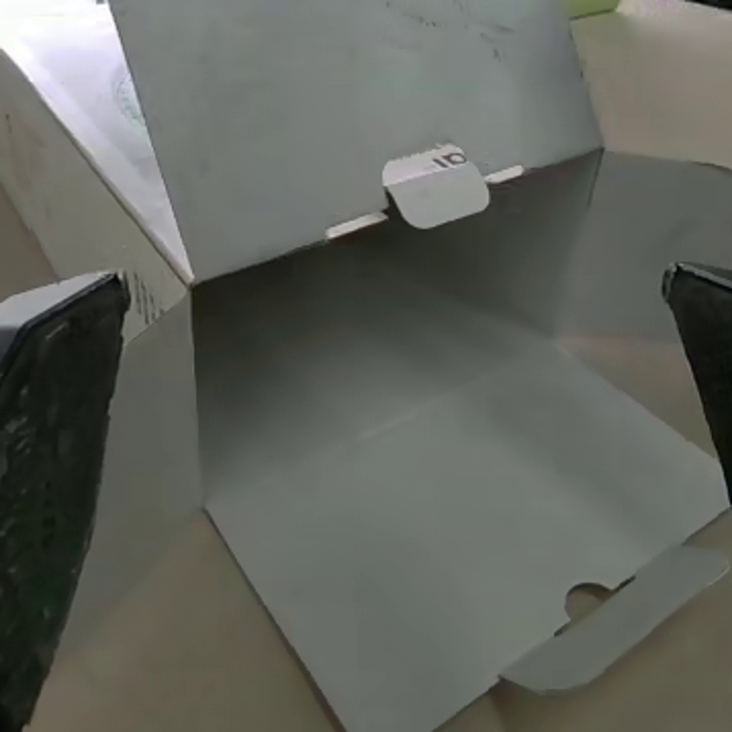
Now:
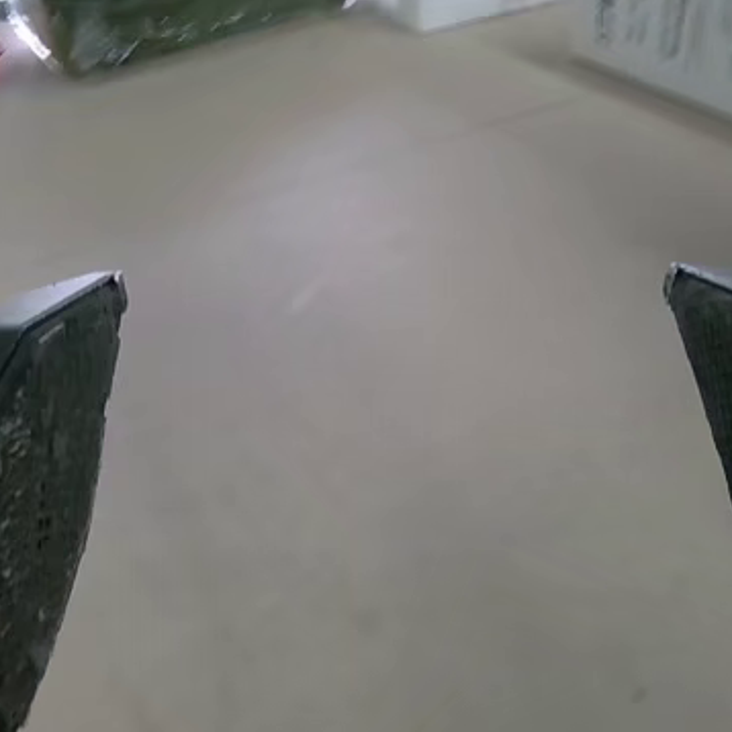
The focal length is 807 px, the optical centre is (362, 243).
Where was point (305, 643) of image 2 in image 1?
out of view
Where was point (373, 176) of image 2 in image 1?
hidden
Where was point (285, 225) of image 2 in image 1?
hidden
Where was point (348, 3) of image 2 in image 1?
hidden
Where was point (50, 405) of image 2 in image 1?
on the gripper
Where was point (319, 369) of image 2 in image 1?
hidden
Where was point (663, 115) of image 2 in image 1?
hidden
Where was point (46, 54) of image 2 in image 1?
out of view
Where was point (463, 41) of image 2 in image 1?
hidden
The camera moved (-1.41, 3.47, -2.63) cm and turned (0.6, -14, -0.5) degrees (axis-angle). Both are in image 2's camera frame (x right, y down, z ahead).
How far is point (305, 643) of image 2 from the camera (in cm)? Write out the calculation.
In image 1: out of view, so can't triangulate
Depth ~ 19.1 cm
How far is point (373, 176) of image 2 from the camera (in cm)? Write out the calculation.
In image 1: hidden, so can't triangulate
Depth ~ 39.0 cm
